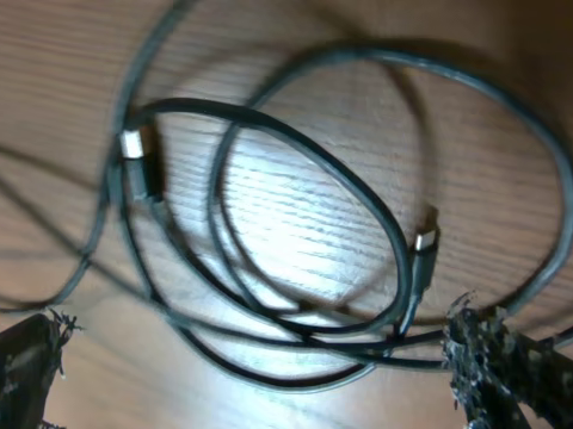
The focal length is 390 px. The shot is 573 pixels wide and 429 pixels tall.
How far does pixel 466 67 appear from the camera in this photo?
12.9 cm

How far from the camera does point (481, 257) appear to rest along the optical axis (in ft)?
0.508

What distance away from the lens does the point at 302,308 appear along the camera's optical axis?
182mm

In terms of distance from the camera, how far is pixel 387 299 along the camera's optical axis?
171 millimetres

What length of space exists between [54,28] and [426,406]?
237mm

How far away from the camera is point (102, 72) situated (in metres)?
0.152

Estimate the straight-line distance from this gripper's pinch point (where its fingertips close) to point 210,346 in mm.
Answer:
120

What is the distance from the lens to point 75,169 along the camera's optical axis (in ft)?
0.571

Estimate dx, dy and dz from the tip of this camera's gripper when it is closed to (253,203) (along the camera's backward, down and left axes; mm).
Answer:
(-70, -39, 4)

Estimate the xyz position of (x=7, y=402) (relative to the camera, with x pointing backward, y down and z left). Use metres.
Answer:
(-0.072, 0.038, 0.056)

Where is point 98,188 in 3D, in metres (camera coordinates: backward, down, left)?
(-0.176, -0.012, 0.090)

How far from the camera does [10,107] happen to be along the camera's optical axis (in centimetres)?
16.7

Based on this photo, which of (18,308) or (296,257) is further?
(18,308)

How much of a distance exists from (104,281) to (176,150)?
0.092m

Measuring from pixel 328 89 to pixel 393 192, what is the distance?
45 millimetres

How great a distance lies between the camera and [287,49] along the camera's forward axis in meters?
0.136

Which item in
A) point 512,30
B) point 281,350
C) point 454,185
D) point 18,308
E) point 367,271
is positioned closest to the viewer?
point 512,30

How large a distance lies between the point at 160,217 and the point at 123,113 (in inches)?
1.93

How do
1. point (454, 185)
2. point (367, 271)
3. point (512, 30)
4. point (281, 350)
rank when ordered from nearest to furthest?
point (512, 30), point (454, 185), point (367, 271), point (281, 350)

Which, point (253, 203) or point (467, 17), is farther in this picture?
point (253, 203)

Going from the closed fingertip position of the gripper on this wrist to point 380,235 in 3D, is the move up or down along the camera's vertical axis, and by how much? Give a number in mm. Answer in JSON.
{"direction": "up", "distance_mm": 26}

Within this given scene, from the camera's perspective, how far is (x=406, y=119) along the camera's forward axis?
139 mm

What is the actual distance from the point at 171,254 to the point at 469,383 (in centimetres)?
13.6

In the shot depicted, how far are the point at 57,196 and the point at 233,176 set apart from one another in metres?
0.095

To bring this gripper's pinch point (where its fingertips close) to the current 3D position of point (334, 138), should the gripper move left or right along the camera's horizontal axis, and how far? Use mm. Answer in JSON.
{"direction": "right", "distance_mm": 28}

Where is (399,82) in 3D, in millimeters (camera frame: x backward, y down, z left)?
(-134, -44, -37)

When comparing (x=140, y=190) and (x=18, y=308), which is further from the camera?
(x=18, y=308)
